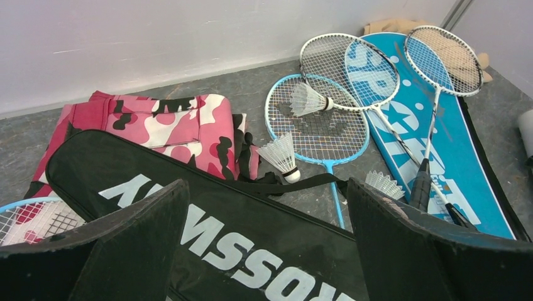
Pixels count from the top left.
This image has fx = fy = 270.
Q: If you want to line up with the white feather shuttlecock @ (382,180), is it a left or a right move?
Options: right | left
A: right
Q: distance left right from fingers to the black cover @ (252,242)?
Options: 2.1 cm to the right | 2.1 cm to the left
A: 2.1 cm to the left
Q: Side offset from my fingertips to the black racket handle @ (420,190)?
Options: 22.8 cm to the left | 22.8 cm to the right
A: 22.8 cm to the right
Q: How much more forward travel do the fingers need to be level with the white feather shuttlecock @ (382,180)?
Options: 14.5 cm | 6.9 cm
A: 14.5 cm
Q: What forward advance puts the fingertips level with the black cover @ (252,242)?
Options: 8.4 cm | 5.0 cm | 23.1 cm | 13.9 cm
A: 5.0 cm
Q: Along the tool's pointing axis, how far past the tip is the black racket handle @ (420,190)?
Options: 12.9 cm | 19.1 cm
A: 12.9 cm
